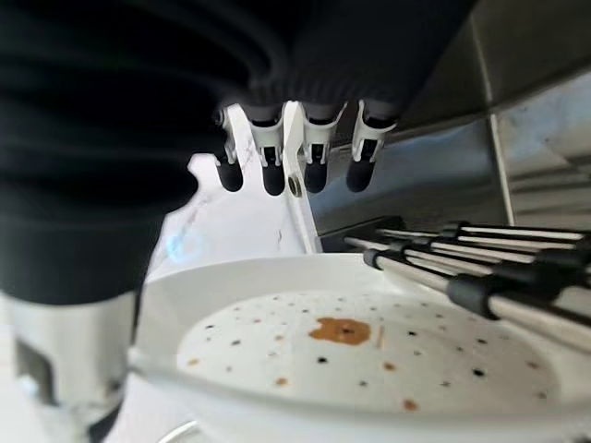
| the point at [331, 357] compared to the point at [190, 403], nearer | point at [190, 403] |
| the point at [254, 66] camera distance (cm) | 6 |
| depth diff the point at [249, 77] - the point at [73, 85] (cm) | 2 |
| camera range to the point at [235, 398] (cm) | 7 |
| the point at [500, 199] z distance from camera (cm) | 34 |
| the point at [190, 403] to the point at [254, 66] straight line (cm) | 8 |
